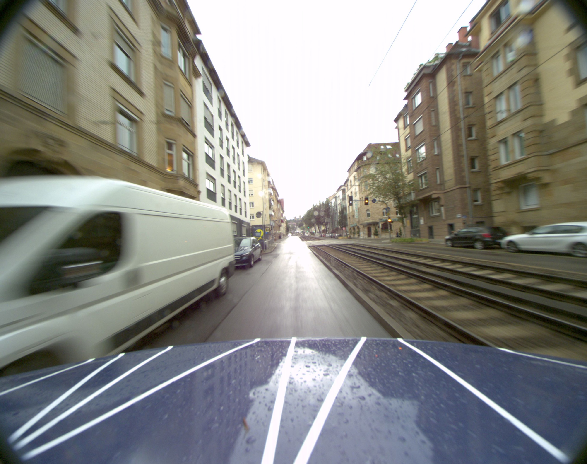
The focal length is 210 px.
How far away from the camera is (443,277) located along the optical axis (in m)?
7.40

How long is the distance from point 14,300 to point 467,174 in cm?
2710

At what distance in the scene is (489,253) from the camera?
538 inches

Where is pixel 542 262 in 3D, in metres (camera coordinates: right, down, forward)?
(11.57, 1.33, 9.61)

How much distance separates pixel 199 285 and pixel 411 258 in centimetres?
1321

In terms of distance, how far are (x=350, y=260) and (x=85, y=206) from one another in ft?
46.2

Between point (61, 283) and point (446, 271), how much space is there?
38.3 ft

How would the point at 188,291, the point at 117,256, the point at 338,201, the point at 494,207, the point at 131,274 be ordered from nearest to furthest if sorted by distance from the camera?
the point at 117,256 → the point at 131,274 → the point at 188,291 → the point at 494,207 → the point at 338,201

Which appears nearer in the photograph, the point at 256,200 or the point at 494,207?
the point at 494,207

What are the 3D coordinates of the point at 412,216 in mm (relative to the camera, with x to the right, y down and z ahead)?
(16403, -2509, 28764)

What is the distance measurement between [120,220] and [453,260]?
580 inches

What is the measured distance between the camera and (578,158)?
1153cm

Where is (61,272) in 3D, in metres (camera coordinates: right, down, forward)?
(-2.33, 0.38, 2.05)

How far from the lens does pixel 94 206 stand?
90.1 inches

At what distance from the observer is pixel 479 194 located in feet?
66.0

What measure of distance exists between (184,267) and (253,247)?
7554mm

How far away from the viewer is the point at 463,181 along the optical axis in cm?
1993

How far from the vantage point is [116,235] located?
242 cm

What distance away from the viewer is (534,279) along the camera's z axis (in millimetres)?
6508

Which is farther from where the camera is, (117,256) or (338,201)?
(338,201)

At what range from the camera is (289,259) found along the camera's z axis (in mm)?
13911

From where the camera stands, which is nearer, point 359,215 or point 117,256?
point 117,256

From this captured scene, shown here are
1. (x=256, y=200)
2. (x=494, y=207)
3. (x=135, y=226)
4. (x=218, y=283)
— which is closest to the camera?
(x=135, y=226)
